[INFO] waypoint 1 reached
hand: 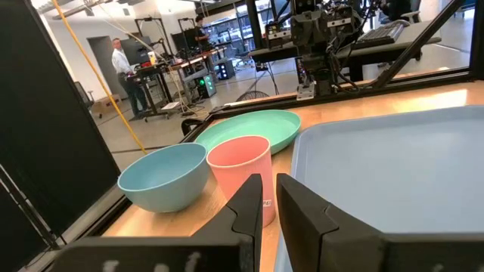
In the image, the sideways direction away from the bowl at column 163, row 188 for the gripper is right.
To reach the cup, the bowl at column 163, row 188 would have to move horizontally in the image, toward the right.
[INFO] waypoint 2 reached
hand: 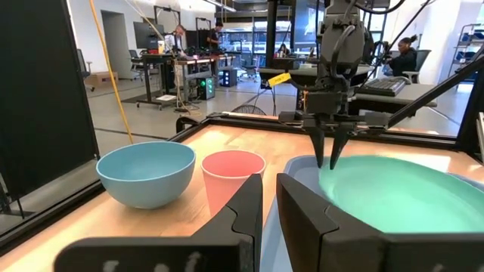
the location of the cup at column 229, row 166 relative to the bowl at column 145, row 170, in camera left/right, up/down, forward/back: 16 centimetres to the right, 2 centimetres up and 11 centimetres back
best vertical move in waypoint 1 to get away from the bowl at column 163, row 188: up
